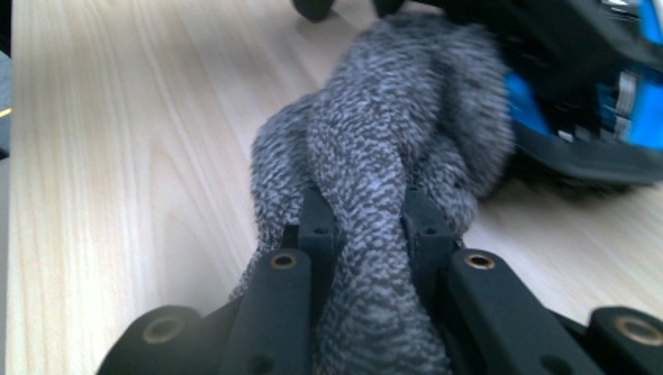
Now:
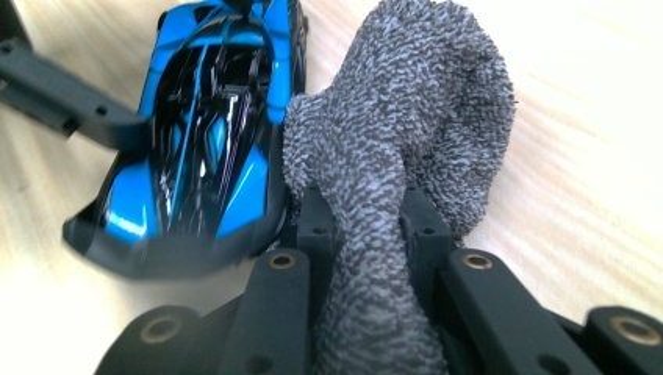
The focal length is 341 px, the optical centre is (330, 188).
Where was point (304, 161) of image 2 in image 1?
moved
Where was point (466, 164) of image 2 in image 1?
moved
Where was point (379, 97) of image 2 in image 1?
moved
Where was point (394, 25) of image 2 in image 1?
moved
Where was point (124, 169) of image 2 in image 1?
moved
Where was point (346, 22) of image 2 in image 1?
out of view
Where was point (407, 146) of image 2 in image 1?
moved
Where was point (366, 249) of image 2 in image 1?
moved
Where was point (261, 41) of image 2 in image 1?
out of view
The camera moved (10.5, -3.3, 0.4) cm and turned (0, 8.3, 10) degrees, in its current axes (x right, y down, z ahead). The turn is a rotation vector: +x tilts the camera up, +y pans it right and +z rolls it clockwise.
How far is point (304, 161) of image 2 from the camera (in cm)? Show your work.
Match in image 1: it moved, so can't triangulate
Estimated depth ≈ 9.6 cm
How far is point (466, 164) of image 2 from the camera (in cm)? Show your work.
Match in image 1: it moved, so can't triangulate
Estimated depth ≈ 9.5 cm
